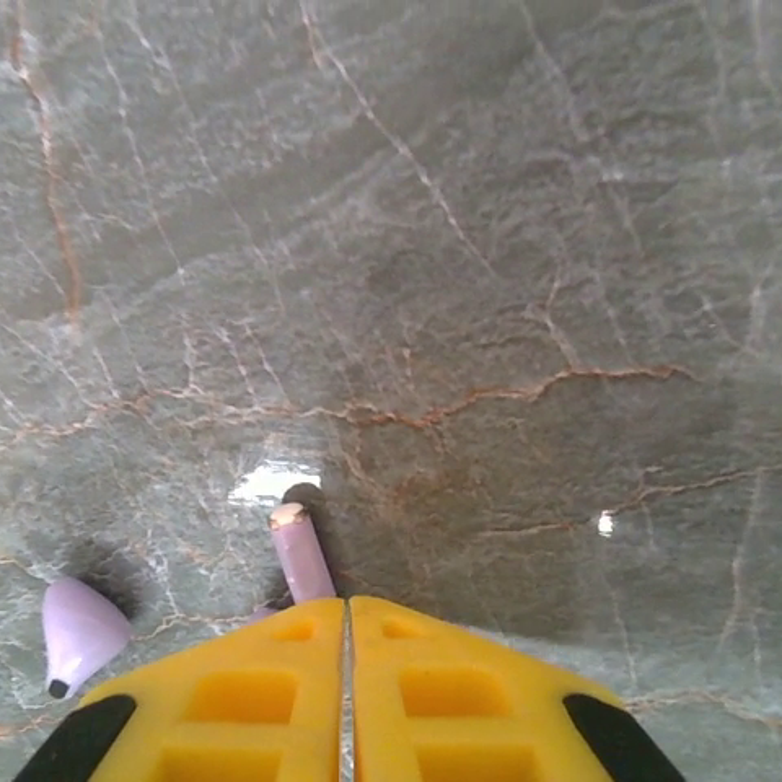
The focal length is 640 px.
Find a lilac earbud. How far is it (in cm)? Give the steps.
Position in the image: (87, 631)
Edges: (43, 605), (99, 668)
Size in the image = sqrt((99 - 43)**2 + (668 - 605)**2) = 84 px
True size ~ 1.4 cm
Distance = focal length * true size / size in the image = 640 * 1.4 / 84 = 10.7 cm
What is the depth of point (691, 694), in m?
0.090
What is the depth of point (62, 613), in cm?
10.6
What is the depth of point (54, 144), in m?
0.084
